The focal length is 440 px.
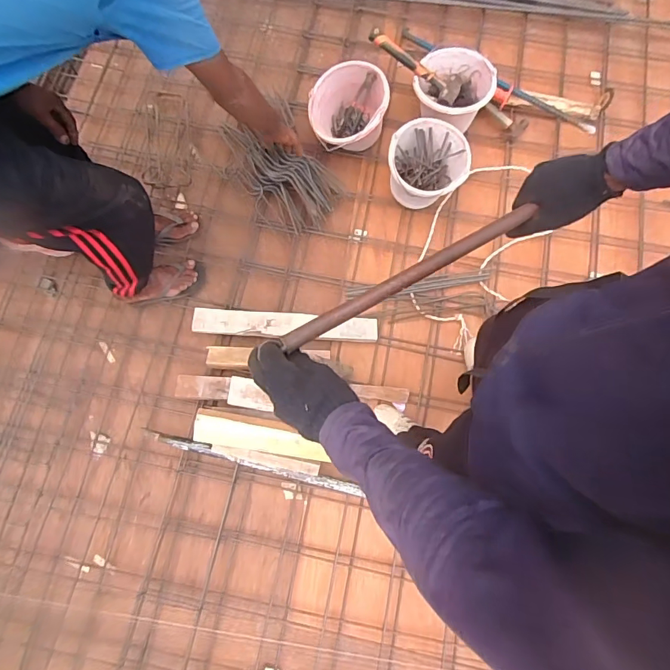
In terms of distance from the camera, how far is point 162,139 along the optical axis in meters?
1.492

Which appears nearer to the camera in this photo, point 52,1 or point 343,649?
point 52,1

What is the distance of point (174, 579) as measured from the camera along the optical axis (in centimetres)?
115.6

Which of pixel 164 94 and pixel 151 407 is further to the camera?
pixel 164 94

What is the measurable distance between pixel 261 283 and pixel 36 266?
0.766 m

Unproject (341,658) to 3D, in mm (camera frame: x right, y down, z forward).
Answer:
(17, 810, 1093)

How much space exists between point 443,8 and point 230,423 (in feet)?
5.443

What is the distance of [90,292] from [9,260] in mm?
383

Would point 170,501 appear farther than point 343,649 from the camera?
Yes

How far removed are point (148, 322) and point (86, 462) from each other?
44.9 centimetres

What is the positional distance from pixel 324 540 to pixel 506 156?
52.61 inches

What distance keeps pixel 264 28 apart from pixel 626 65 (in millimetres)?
1340

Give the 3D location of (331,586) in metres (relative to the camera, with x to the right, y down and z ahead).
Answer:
(-0.009, 0.661, 1.149)

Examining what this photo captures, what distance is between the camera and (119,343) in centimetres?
131.9

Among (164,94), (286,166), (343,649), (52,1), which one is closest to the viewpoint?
(52,1)

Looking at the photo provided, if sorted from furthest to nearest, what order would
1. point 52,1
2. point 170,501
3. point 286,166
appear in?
1. point 286,166
2. point 170,501
3. point 52,1

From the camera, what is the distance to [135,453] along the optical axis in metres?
1.210

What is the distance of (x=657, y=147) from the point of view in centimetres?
45.9

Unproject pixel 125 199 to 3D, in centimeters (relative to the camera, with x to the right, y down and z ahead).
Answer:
(-40.2, -26.1, 83.7)

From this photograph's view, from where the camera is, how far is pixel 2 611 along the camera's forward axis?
1.166 meters

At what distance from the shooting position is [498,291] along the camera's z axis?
1.337 m

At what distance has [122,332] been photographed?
135.3cm

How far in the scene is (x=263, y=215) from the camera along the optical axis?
1.390 meters
